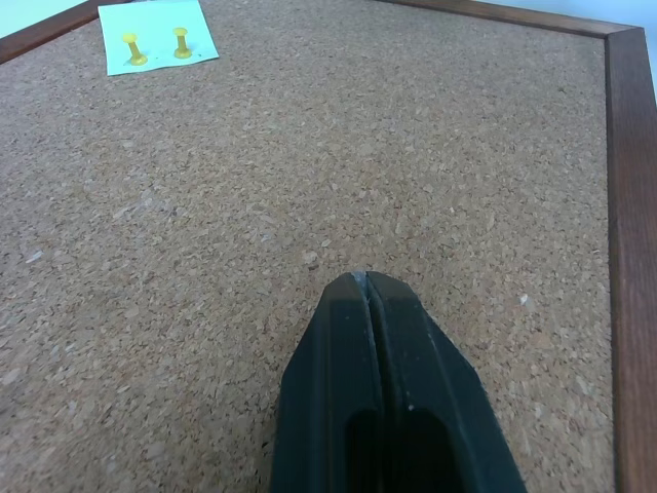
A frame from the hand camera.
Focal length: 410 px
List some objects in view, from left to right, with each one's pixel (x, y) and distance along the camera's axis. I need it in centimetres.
- yellow push pin: [137, 59], 18.7 cm
- light green sticky note: [153, 23], 21.3 cm
- yellow push pin: [182, 51], 19.1 cm
- framed cork board: [631, 113], 16.1 cm

